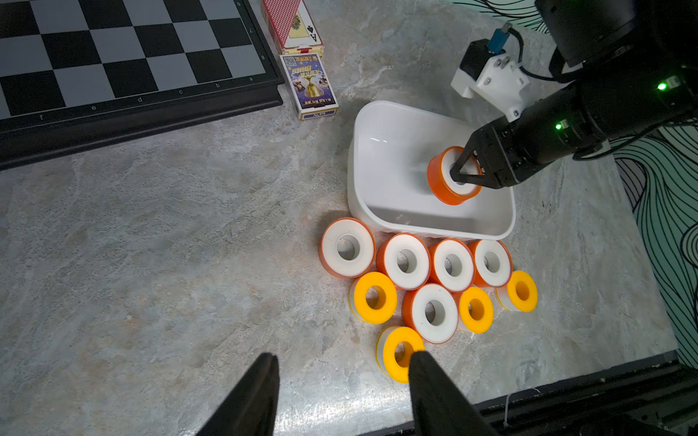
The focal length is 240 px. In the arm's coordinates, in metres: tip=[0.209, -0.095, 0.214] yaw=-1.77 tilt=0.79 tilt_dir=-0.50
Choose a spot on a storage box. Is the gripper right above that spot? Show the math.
Storage box: pixel (388, 170)
Going straight down, the gripper lands at: (293, 318)
Gap right in the image ≈ 0.134 m
Gap up in the image ≈ 0.197 m
Image right, in the arm's axes = (cos(yaw), sin(yaw)) = (cos(-1.77), sin(-1.77)) = (-0.198, -0.980)
Image up, in the arm's axes = (-sin(yaw), cos(yaw)) = (0.980, -0.198)
Move = gap right × image right + gap up × image up = 0.134 × (-0.198, -0.980) + 0.197 × (0.980, -0.198) = (0.167, -0.170) m
Goal = tip + move = (0.209, -0.095) + (0.167, -0.170) = (0.376, -0.265) m
Distance to move = √(0.167² + (-0.170)²) = 0.238 m
Lined up (within 0.02 m)? 0.238 ≥ 0.02, so no
